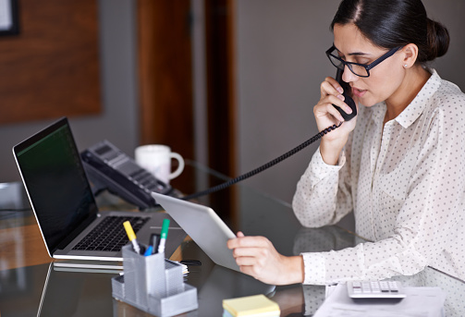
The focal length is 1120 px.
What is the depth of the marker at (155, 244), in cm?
193.4
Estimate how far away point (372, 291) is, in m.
1.958
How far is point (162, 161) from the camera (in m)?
2.702
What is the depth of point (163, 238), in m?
1.956
